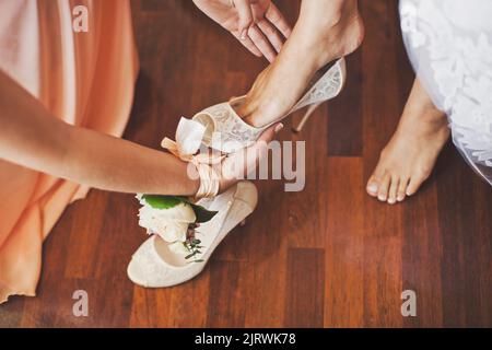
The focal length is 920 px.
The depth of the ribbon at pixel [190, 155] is 1197 mm.
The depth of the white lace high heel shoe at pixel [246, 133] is 1278 mm.
